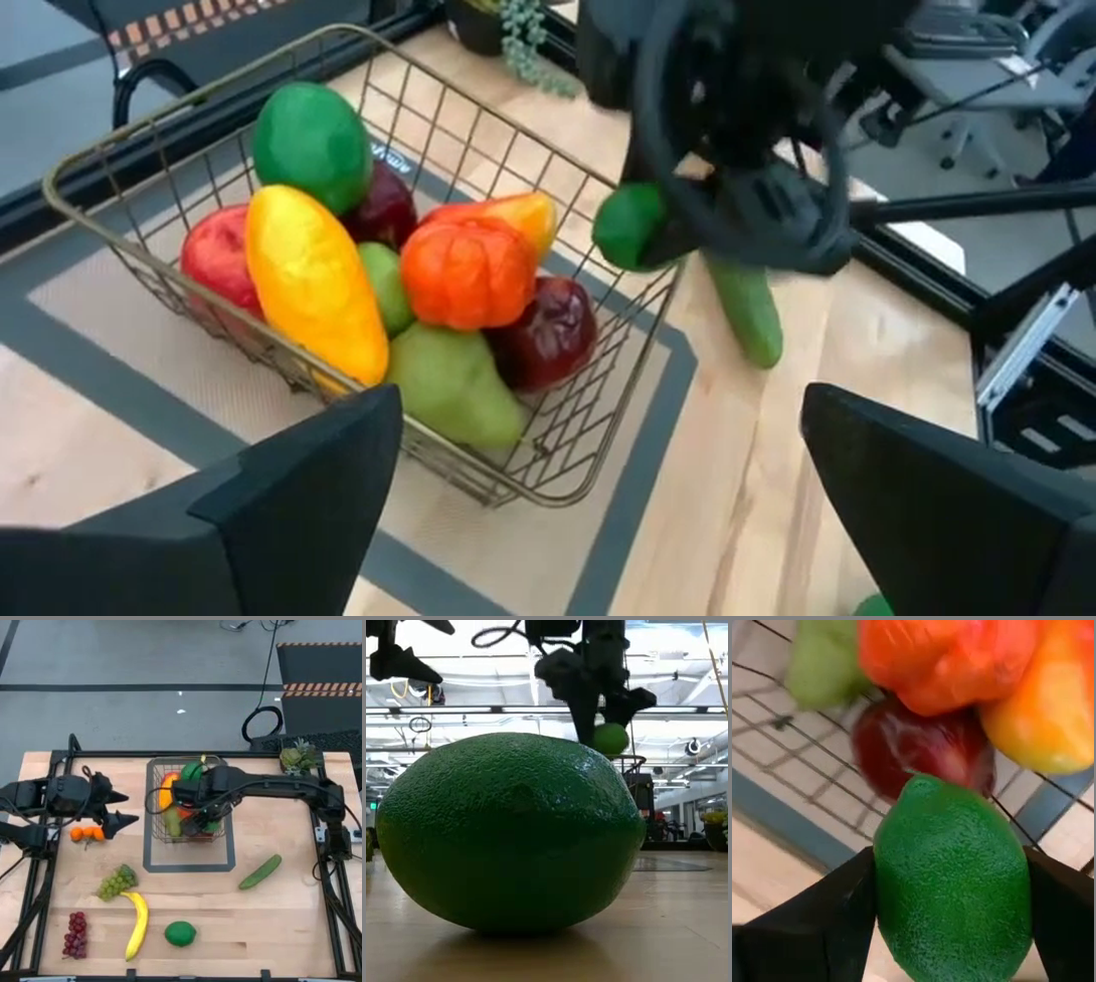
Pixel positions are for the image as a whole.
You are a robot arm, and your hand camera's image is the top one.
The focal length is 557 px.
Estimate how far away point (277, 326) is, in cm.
26.8
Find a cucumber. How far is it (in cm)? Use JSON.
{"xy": [750, 315], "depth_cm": 49.3}
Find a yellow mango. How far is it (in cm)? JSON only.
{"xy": [317, 281], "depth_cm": 26.6}
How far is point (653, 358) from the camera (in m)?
0.463
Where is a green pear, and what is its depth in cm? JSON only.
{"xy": [449, 386], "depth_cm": 30.9}
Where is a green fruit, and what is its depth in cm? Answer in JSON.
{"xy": [312, 146], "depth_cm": 30.7}
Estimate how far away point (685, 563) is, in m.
0.372
